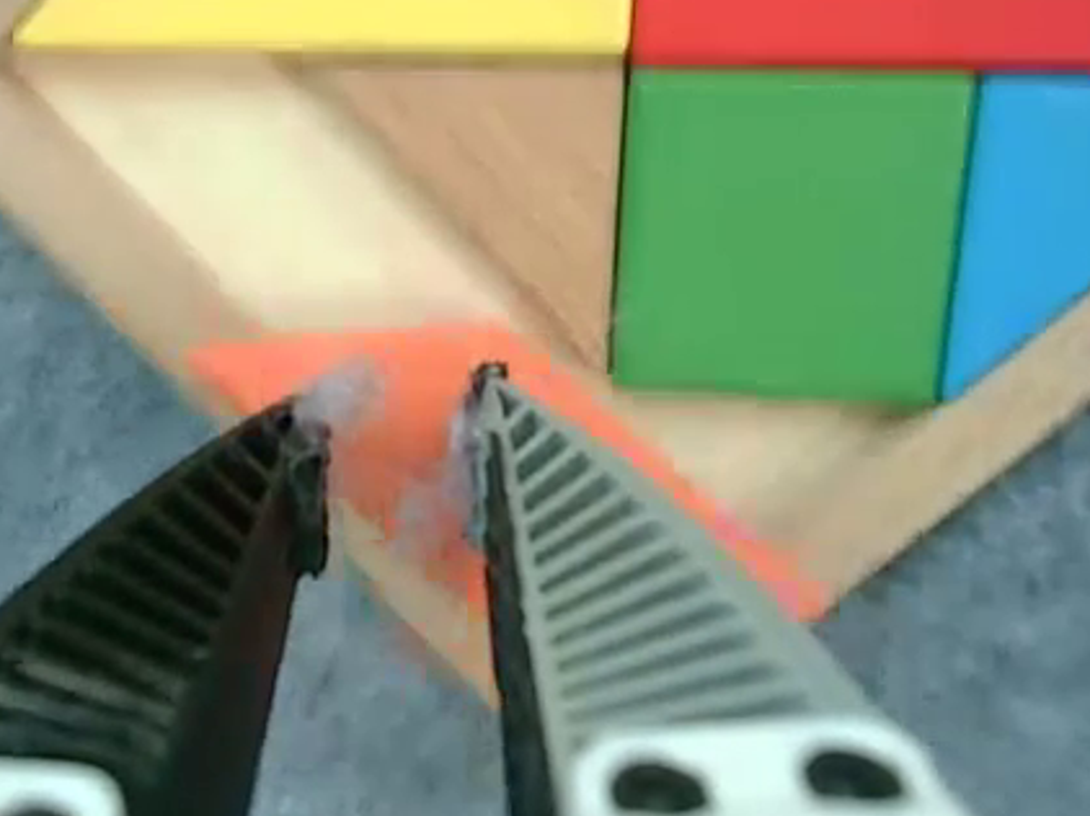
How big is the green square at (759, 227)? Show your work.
True size ≈ 3.4 cm
Edges: (622, 219), (957, 240)
Apparent size = √((957 - 622)² + (240 - 219)²) = 336 px
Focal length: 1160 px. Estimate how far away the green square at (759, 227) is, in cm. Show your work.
Depth = focal length × true size / apparent size = 1160 × 3.4 / 336 = 11.7 cm
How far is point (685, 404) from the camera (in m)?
0.131
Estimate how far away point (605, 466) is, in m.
0.110
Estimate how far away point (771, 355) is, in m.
0.126
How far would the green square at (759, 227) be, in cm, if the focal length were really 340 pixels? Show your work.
Depth = focal length × true size / apparent size = 340 × 3.4 / 336 = 3.4 cm
